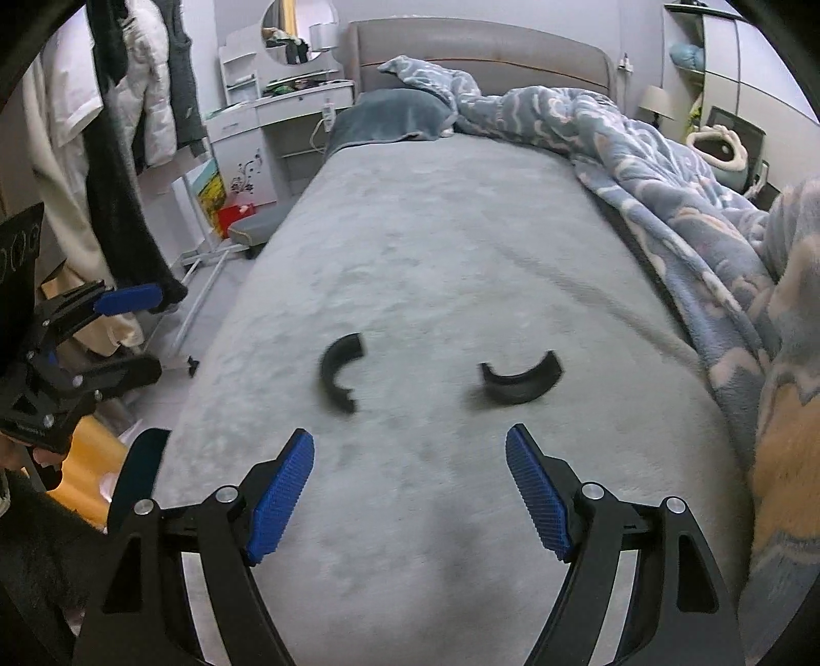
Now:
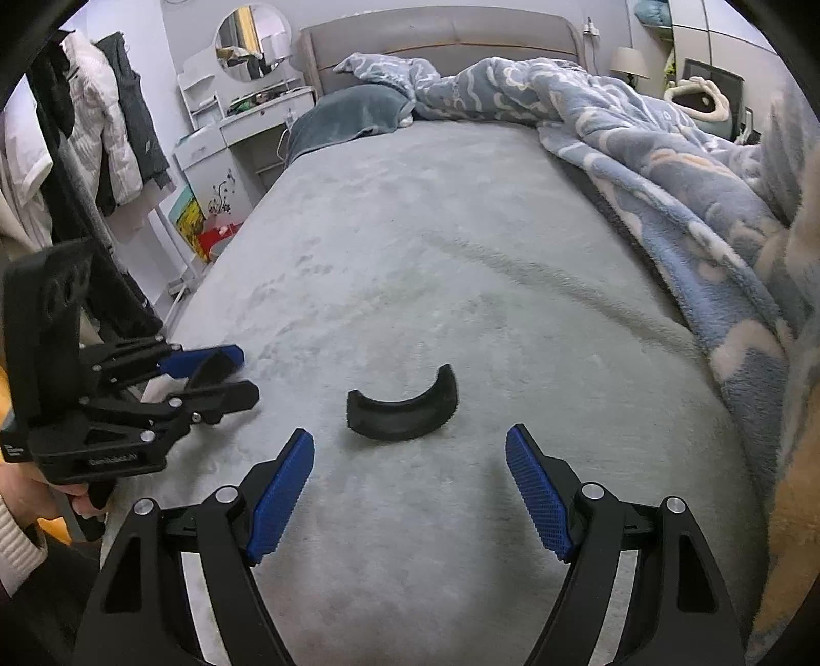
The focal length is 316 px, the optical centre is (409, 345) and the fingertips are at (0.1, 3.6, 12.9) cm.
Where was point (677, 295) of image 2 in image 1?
[688, 324]
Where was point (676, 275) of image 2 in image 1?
[689, 309]
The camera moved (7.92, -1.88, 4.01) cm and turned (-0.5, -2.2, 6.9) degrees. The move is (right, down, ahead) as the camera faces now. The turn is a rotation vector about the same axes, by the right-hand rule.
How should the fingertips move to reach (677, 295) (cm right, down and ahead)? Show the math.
Match in image 1: (688, 324)
Lens distortion: too large to triangulate
Depth: about 15.6 cm
Right of the camera: about 18.5 cm
Down from the camera: about -3.5 cm
From the fingertips = (right, down, depth) - fingertips = (18.5, -3.5, 15.6) - (0.1, 3.6, 12.9) = (18.4, -7.1, 2.7) cm
Would the fingertips close on that exact spot? no
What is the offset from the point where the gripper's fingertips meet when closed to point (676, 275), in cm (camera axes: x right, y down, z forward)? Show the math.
Match in image 1: (689, 309)
Lens distortion: too large to triangulate
Depth: about 15.7 cm
Right of the camera: about 18.6 cm
Down from the camera: about -4.9 cm
From the fingertips = (right, down, depth) - fingertips = (18.6, -4.9, 15.7) - (0.1, 3.6, 12.9) = (18.5, -8.5, 2.8) cm
Would the fingertips close on that exact spot? no
